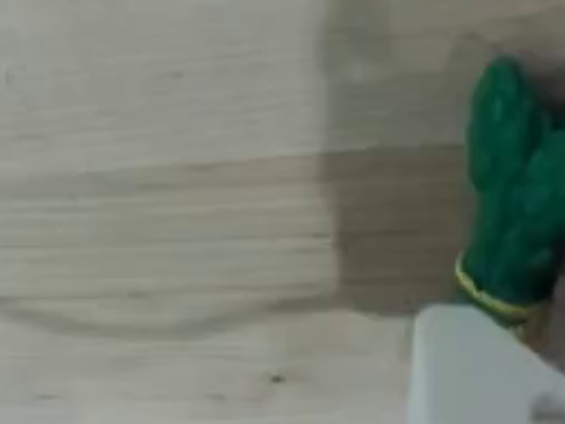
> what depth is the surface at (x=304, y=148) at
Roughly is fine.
18 cm
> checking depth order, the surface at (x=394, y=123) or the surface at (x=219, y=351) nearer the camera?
the surface at (x=394, y=123)
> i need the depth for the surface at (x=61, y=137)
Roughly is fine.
19 cm
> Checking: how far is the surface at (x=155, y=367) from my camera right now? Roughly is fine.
22 cm
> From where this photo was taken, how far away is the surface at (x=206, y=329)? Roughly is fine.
21 cm
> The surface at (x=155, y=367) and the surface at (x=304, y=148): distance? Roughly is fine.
8 cm
